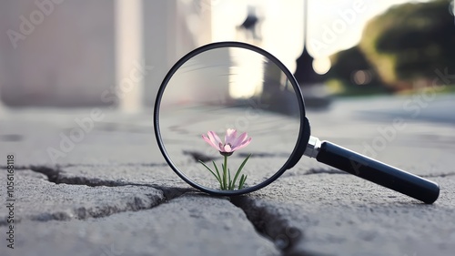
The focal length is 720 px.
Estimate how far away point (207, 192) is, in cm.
45.9
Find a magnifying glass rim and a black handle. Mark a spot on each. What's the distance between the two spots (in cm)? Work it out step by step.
Magnifying glass rim: at (298, 97), depth ≈ 44.8 cm
Black handle: at (379, 172), depth ≈ 45.1 cm
Gap in the image plane ≈ 6.9 cm
Depth gap = 45.1 − 44.8 = 0.3 cm
Straight-line distance = √(gap in the image plane² + depth gap²) = √(6.9² + 0.3²) = 6.9 cm
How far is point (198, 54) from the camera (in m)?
0.461
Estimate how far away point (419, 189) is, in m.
0.445
